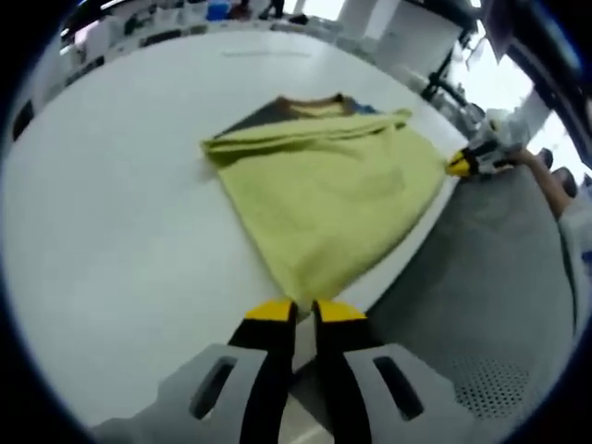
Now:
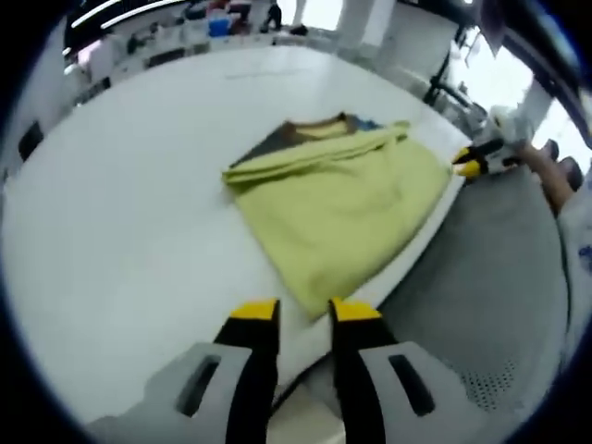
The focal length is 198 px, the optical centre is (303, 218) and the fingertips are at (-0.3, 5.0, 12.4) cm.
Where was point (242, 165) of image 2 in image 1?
[228, 135]
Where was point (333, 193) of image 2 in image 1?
[328, 173]
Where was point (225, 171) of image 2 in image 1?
[207, 141]
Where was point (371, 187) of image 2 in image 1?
[369, 170]
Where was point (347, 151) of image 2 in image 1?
[344, 131]
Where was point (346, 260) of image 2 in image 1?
[341, 245]
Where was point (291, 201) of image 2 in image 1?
[282, 177]
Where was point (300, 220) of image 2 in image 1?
[290, 199]
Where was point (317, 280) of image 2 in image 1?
[308, 264]
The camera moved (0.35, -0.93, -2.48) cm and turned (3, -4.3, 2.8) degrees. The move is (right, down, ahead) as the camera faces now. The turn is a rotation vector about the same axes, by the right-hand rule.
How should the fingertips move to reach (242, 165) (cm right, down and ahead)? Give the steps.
Match in image 1: (228, 135)
Lens distortion: too large to triangulate
Estimated depth ~ 19.5 cm
Right of the camera ~ -6.3 cm
Down from the camera ~ -5.5 cm
From the fingertips = (right, down, depth) - fingertips = (-6.3, -5.5, 19.5) - (-0.3, 5.0, 12.4) = (-6.0, -10.5, 7.1) cm
Between the fingers? no
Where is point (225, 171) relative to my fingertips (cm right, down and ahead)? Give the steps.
Match in image 1: (207, 141)
Lens distortion: too large to triangulate
Estimated depth ~ 18.1 cm
Right of the camera ~ -7.7 cm
Down from the camera ~ -4.6 cm
From the fingertips = (right, down, depth) - fingertips = (-7.7, -4.6, 18.1) - (-0.3, 5.0, 12.4) = (-7.4, -9.6, 5.7) cm
Between the fingers? no
